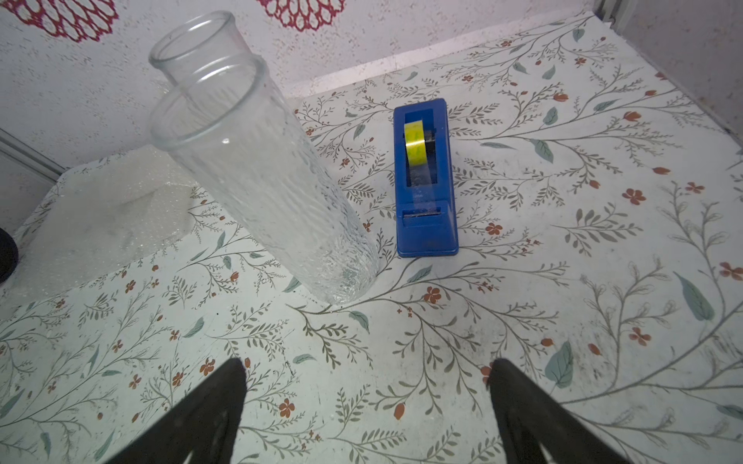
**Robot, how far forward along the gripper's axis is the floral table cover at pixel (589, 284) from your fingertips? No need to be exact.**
12 centimetres.

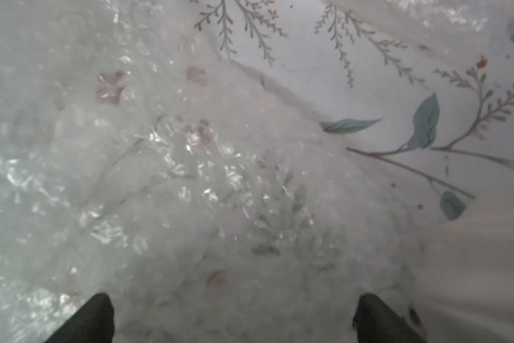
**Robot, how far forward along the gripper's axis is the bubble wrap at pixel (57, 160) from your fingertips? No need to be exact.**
5 centimetres.

